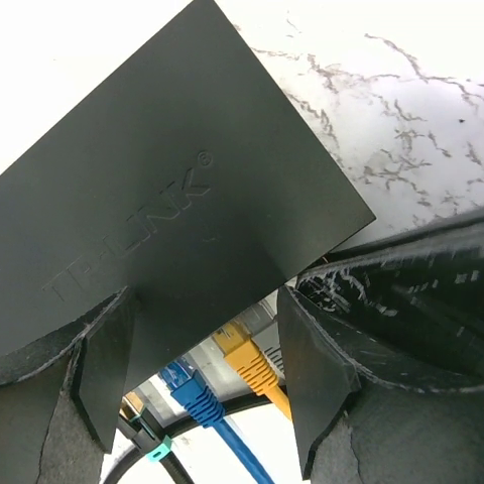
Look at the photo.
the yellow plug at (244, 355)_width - 0.011 m
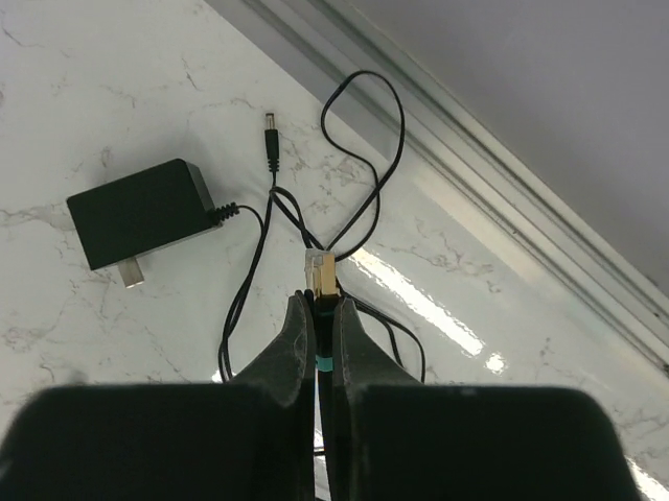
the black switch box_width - 0.043 m
